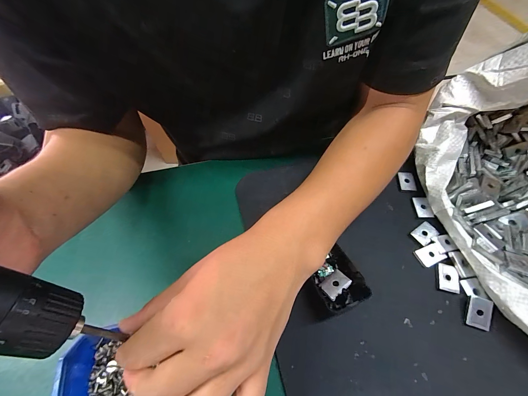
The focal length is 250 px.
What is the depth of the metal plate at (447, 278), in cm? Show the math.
Opposite edges: (449, 265), (449, 292)
Real span: about 2.9 cm
Span in pixels = 292 - 265 = 27 px
Depth = focal length * real span / span in pixels = 250 * 2.9 / 27 = 26.9 cm
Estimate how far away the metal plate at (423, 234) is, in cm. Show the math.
Opposite edges: (416, 241), (433, 226)
Real span: about 2.6 cm
Span in pixels = sqrt((433 - 416)^2 + (241 - 226)^2) = 23 px
Depth = focal length * real span / span in pixels = 250 * 2.6 / 23 = 28.3 cm
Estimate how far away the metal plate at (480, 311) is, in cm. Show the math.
Opposite edges: (482, 297), (476, 328)
Real span: about 3.1 cm
Span in pixels = sqrt((482 - 476)^2 + (328 - 297)^2) = 32 px
Depth = focal length * real span / span in pixels = 250 * 3.1 / 32 = 24.2 cm
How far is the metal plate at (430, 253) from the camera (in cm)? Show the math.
Opposite edges: (418, 260), (442, 248)
Real span: about 2.9 cm
Span in pixels = sqrt((442 - 418)^2 + (260 - 248)^2) = 27 px
Depth = focal length * real span / span in pixels = 250 * 2.9 / 27 = 26.9 cm
